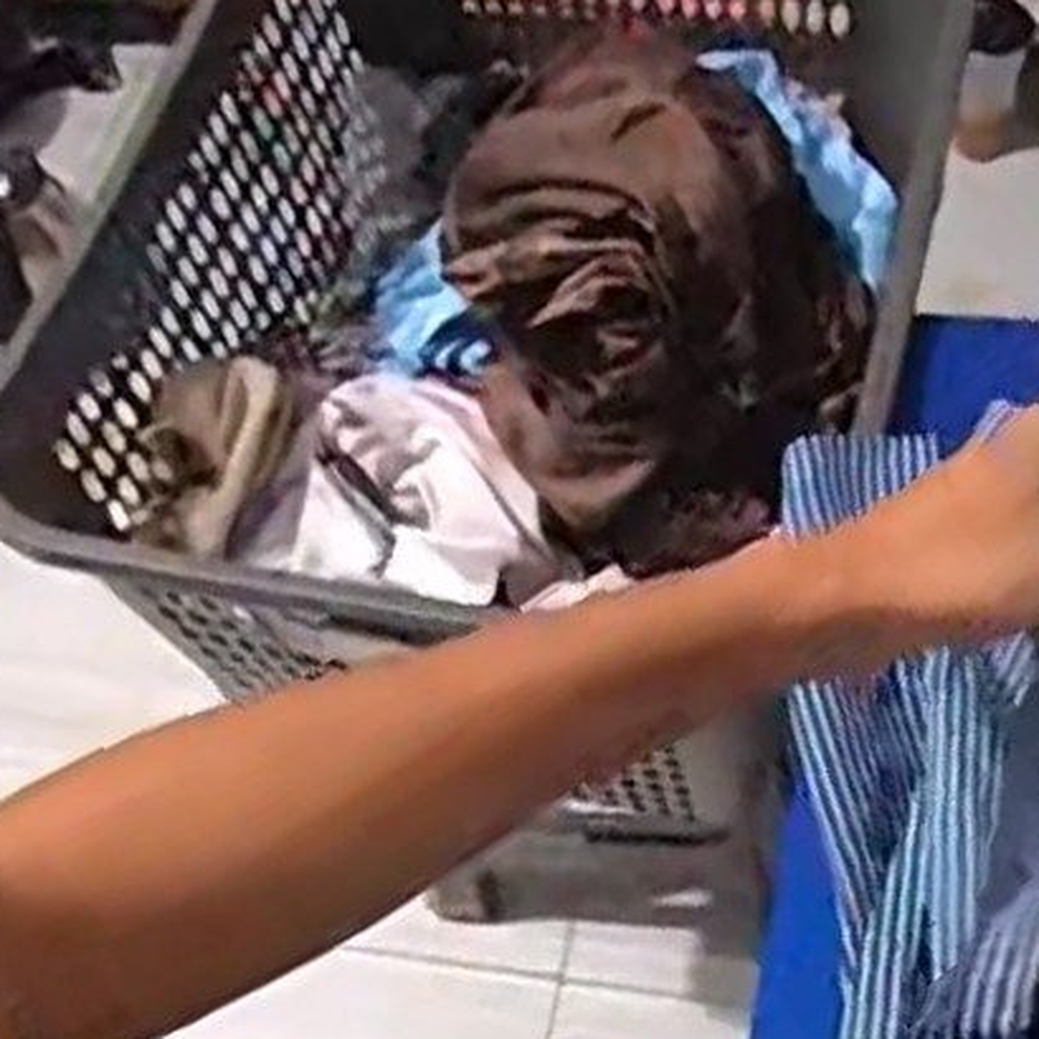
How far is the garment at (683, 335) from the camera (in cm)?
93.4
